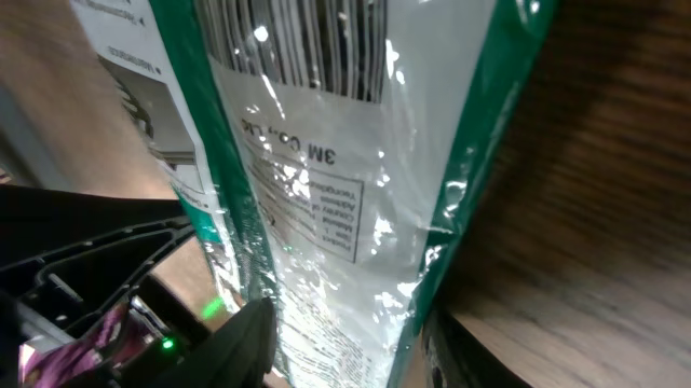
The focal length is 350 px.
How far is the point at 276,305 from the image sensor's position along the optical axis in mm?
120

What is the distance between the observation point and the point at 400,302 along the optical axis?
8.1 cm

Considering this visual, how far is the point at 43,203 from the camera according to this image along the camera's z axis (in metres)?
0.145

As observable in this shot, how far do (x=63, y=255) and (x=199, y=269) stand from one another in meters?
0.131

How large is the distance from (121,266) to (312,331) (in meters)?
0.106

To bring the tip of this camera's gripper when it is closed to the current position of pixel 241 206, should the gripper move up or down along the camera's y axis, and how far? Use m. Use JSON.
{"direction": "up", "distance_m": 0.031}

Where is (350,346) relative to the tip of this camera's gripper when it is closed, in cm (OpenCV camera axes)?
(0.3, 1.2, 1.2)

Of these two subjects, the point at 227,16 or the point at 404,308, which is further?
the point at 404,308

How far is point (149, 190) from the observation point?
0.744 ft

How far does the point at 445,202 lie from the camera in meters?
0.060

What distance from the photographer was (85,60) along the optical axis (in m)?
0.172

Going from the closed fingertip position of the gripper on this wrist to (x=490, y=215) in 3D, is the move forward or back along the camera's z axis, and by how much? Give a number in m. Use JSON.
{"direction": "back", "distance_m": 0.026}

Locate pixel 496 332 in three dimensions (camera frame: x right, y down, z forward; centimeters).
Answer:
(3.8, 3.5, 8.7)

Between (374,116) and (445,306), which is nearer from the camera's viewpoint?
(374,116)

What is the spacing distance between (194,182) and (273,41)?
0.207ft

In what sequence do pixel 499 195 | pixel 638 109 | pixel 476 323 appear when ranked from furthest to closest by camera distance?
pixel 476 323 > pixel 499 195 > pixel 638 109

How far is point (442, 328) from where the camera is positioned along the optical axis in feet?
0.254

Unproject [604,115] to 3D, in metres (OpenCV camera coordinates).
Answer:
(0.036, -0.011, 0.048)

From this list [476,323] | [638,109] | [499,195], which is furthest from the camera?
[476,323]

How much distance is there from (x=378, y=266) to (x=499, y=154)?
0.112 feet

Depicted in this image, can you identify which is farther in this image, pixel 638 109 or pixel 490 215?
pixel 490 215

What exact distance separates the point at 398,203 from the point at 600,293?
1.58 inches

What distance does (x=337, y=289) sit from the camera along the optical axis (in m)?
0.091

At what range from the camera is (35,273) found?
0.432 feet

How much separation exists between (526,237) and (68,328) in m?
0.187

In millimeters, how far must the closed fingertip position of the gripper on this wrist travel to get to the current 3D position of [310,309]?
15

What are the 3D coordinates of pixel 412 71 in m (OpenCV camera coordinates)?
(0.010, -0.017, 0.049)
